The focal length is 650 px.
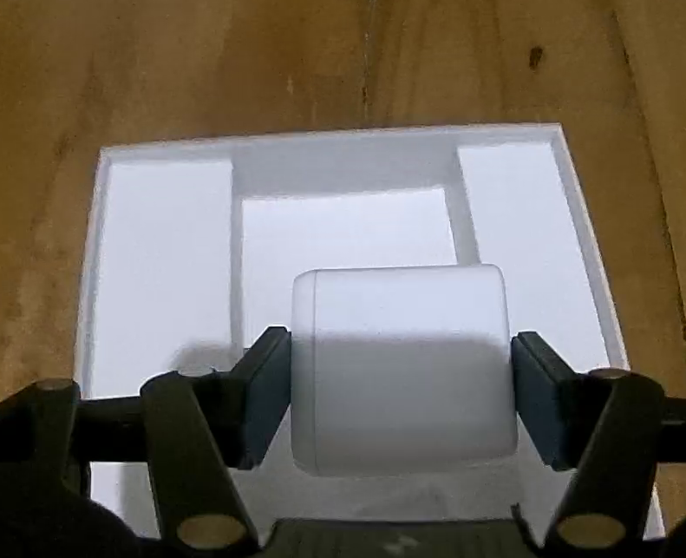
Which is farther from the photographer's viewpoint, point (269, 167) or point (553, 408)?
point (269, 167)

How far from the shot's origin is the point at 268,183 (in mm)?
238

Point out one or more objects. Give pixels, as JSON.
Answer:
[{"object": "white moulded box tray", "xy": [160, 246]}, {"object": "white charger block", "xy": [401, 364]}]

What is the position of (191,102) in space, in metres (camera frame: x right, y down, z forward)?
(-0.065, -0.073, 0.262)

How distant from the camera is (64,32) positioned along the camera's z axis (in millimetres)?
282

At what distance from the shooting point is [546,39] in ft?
0.921

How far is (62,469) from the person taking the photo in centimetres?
7.8

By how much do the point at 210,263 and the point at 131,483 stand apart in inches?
3.15

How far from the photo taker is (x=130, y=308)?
0.213 meters

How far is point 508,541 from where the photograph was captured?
2.44 inches

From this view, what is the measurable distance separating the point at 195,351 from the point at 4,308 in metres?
0.083

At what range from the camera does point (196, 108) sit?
10.26 inches

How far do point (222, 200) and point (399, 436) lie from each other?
0.408 feet

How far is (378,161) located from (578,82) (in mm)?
108

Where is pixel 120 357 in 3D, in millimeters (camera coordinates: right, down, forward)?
(-74, 27, 205)

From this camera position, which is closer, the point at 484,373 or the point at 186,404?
the point at 186,404

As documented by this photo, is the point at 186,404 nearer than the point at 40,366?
Yes

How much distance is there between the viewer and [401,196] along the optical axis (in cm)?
24.1
